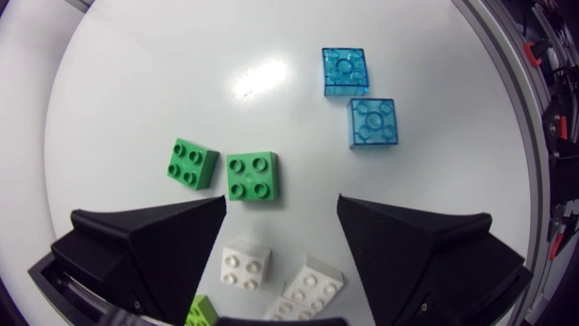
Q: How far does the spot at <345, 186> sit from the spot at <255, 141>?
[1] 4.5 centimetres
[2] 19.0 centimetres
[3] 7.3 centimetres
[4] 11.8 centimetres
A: 3
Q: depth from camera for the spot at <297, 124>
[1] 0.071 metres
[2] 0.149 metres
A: 2
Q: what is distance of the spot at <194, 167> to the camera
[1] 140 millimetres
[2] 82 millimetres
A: 1
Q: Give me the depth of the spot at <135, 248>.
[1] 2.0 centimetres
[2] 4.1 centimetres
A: 2
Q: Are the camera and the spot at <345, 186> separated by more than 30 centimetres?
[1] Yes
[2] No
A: 2
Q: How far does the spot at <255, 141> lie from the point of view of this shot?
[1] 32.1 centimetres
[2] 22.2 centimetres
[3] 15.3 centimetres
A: 3
